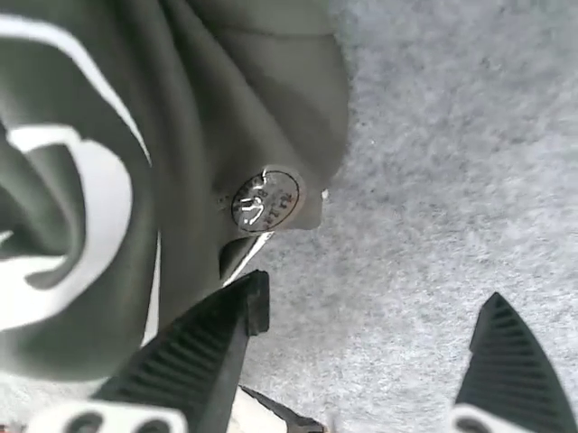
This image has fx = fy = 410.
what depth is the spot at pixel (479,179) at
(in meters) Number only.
0.174
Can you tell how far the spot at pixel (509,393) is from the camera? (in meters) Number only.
0.081
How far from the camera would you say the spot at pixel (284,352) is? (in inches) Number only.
9.6
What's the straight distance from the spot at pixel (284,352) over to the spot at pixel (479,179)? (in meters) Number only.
0.147
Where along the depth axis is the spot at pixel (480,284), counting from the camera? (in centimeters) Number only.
20.5
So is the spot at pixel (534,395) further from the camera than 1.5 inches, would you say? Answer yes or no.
yes
